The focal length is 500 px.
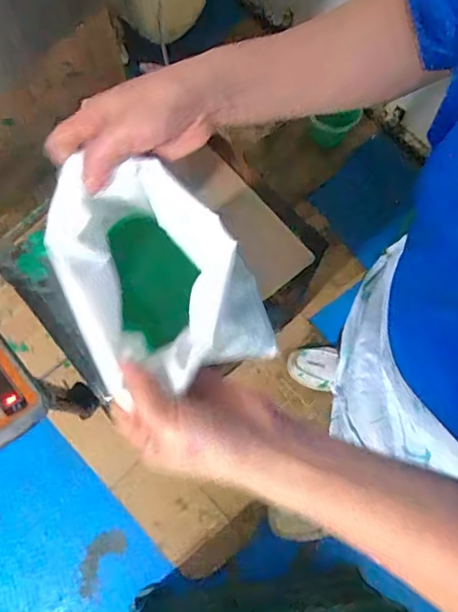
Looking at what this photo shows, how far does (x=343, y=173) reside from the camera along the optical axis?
4.361 feet

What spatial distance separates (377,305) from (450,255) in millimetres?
271

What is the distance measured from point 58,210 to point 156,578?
1.030 metres

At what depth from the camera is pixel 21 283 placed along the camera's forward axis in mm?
730

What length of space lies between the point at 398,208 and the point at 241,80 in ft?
3.524

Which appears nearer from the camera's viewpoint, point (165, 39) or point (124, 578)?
point (124, 578)

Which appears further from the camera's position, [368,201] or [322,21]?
[368,201]

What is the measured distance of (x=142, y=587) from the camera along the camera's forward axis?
112.8cm

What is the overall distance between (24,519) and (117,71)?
1187 millimetres

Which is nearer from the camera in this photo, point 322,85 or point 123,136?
point 123,136

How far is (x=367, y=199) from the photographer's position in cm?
133.6

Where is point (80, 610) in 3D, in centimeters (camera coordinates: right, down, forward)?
(-32.6, 66.6, 109.3)

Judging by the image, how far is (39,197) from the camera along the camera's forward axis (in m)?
1.030

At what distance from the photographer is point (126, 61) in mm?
1380

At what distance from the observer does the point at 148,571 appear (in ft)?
3.728

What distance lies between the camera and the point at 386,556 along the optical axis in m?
0.296

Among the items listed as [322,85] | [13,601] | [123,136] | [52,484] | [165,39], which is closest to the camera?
[123,136]

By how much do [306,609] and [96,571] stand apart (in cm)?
54.3

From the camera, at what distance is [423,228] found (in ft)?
1.172

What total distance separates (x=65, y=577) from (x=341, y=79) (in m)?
1.161

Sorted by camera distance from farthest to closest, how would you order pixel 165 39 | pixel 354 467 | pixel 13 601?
pixel 165 39 → pixel 13 601 → pixel 354 467

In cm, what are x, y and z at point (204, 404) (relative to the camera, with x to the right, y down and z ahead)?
(-1.5, 6.2, 31.8)

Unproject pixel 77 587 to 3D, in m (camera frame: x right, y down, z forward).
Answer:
(-0.337, 0.623, 1.108)
